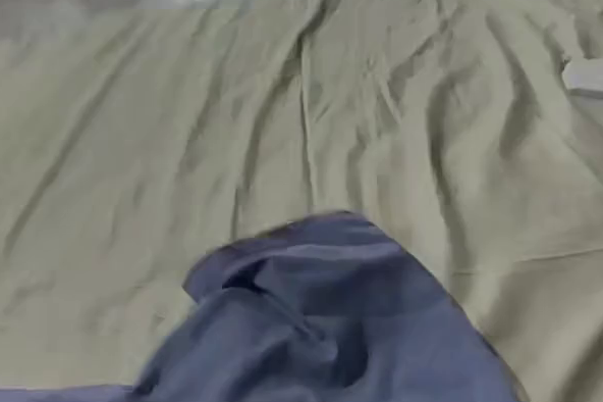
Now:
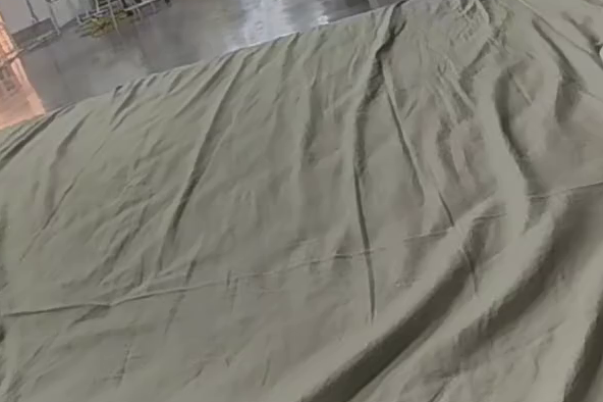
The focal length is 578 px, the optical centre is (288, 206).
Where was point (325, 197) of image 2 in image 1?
[194, 222]
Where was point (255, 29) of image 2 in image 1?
out of view
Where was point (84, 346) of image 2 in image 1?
out of view
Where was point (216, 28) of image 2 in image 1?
out of view
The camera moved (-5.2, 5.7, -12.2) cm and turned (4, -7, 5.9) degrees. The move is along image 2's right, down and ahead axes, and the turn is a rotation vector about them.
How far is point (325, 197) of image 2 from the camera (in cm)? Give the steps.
Match in image 1: (194, 222)
Lens distortion: small
Corrected for the turn = (194, 222) rotated by (-4, 7, -5.9) degrees = (269, 268)
Disparity in y = 268 − 197 = 71 px
Pixels from centre = 268 − 206 = 62 px
Depth = (focal length × move down − pixels from centre × move ahead) / disparity = (578 × 5.7 − 62 × (-12.2)) / 71 = (3294.6 − (-756.4)) / 71 = 4051 / 71 = 57.1 cm
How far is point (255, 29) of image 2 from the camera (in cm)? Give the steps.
Match in image 1: out of view, so can't triangulate
Depth ≈ 355.0 cm
